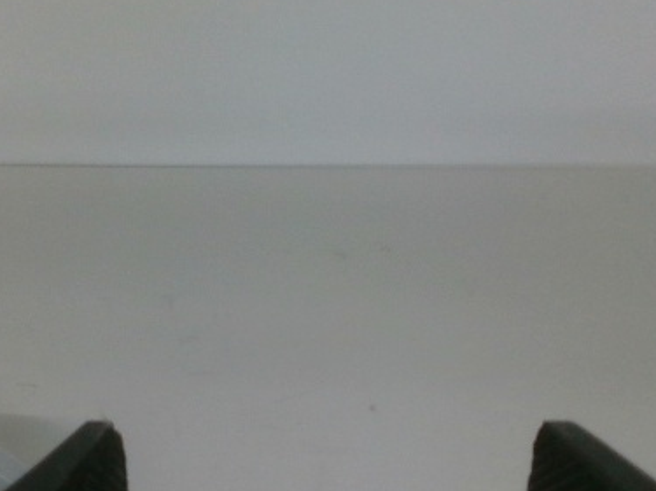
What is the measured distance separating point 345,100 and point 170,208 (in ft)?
0.527

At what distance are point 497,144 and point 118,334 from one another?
319 mm

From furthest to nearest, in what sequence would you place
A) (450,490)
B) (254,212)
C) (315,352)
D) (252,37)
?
(254,212) → (252,37) → (315,352) → (450,490)

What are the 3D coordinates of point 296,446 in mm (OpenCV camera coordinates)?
(-19, 123, 479)

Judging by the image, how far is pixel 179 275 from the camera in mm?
575

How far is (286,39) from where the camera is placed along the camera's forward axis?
1.838 feet

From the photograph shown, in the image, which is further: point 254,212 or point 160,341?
point 254,212

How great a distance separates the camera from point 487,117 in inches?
23.72

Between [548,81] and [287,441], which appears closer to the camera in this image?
[287,441]

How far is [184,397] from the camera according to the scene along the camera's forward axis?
0.507 metres

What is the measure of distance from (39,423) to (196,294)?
138 mm

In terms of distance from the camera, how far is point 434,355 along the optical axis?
1.692 feet

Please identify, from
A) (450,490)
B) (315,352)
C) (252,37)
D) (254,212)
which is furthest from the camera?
(254,212)

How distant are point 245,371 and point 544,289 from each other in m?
0.210

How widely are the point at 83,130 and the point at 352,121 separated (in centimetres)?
22.2

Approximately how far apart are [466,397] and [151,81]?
329 mm

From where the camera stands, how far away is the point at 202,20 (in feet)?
1.835

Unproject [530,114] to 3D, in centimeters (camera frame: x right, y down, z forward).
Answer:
(14.9, -9.6, 59.8)

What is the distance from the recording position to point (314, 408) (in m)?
0.495

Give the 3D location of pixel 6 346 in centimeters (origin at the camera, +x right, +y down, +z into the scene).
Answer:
(-22.6, 7.1, 54.3)

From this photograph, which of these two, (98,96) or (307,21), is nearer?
(307,21)

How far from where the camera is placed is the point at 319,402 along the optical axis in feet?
1.634

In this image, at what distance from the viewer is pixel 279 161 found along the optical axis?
646 millimetres
